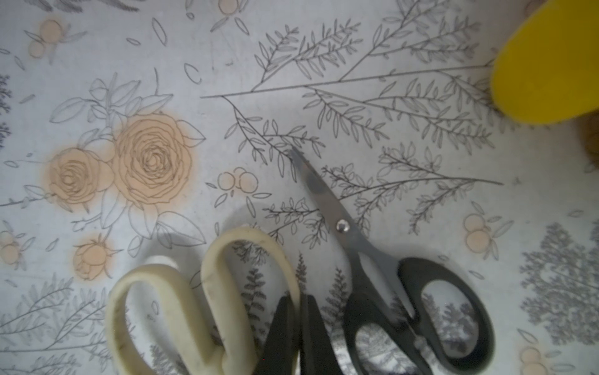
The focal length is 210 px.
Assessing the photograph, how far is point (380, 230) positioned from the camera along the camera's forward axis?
0.094 metres

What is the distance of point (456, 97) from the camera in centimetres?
9.0

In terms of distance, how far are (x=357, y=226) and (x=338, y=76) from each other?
62 mm

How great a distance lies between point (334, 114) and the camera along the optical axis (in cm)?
9.4

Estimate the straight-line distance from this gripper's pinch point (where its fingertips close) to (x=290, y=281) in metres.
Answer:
0.011

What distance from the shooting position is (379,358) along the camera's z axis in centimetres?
9.6

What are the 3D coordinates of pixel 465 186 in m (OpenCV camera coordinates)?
(0.074, 0.000, 0.091)

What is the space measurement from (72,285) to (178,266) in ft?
0.186

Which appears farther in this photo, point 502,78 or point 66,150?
point 66,150

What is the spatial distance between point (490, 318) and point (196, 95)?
6.37 inches

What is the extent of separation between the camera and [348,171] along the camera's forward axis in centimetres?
9.4

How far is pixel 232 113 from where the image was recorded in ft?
0.319

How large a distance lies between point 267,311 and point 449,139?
10.9cm

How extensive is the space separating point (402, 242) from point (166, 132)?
11.9cm

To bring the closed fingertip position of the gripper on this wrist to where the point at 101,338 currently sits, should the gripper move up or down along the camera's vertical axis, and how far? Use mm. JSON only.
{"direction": "down", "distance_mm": 20}

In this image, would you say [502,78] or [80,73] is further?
[80,73]

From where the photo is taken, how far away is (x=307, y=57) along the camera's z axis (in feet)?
0.309

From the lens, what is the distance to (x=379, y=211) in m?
0.094

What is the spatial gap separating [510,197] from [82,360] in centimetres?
21.5

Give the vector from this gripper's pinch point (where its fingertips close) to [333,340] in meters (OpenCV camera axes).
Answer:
(0.017, 0.015, 0.002)

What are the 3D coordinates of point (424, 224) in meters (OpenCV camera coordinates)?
(0.057, 0.015, 0.093)

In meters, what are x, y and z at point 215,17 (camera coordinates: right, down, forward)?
(-0.037, -0.073, 0.096)

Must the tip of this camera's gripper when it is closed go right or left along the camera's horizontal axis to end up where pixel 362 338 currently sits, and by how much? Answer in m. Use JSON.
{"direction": "right", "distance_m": 0.030}

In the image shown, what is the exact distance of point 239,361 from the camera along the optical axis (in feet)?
0.290
